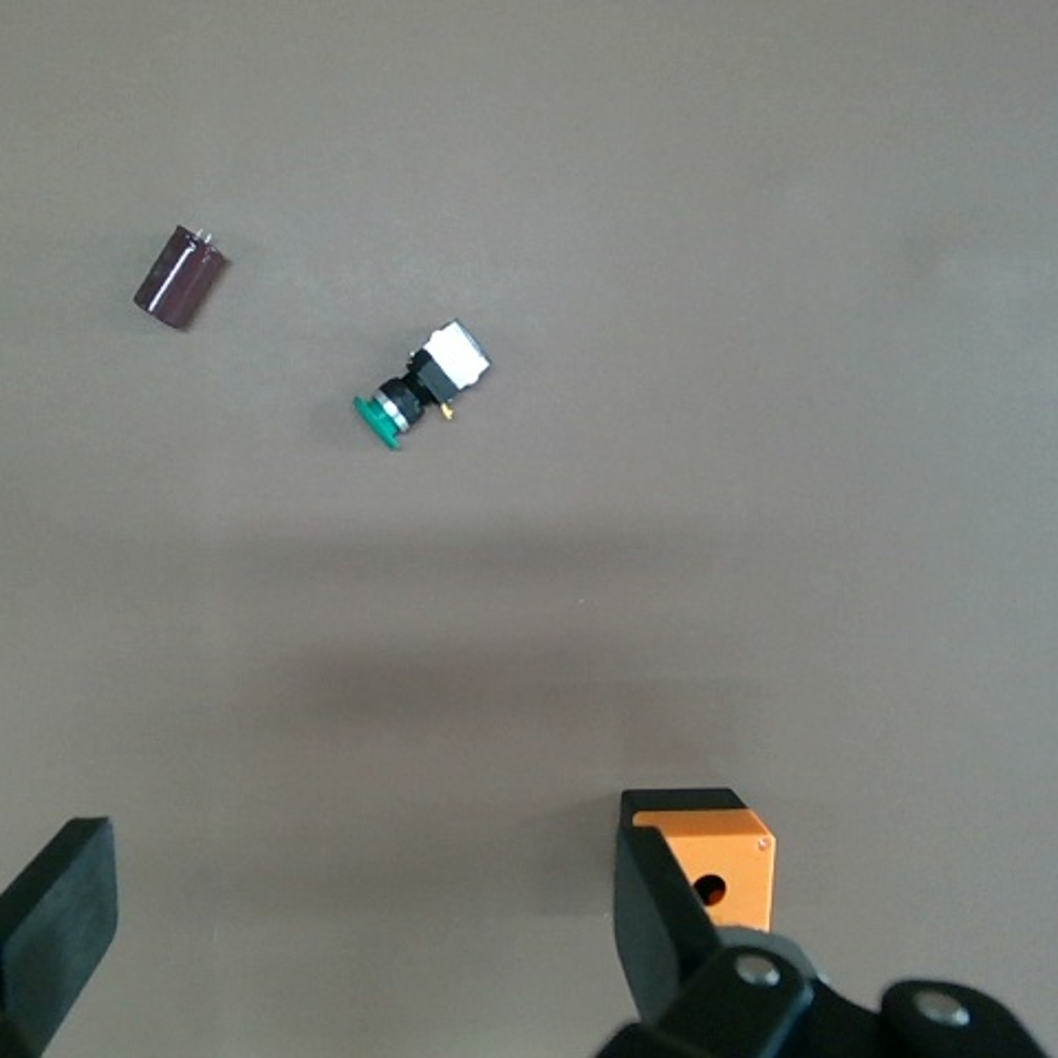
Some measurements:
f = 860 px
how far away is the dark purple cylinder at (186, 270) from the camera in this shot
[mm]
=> around 480 millimetres
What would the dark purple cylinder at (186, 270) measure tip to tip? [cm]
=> around 5.6 centimetres
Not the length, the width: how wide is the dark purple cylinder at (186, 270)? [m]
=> around 0.032 metres
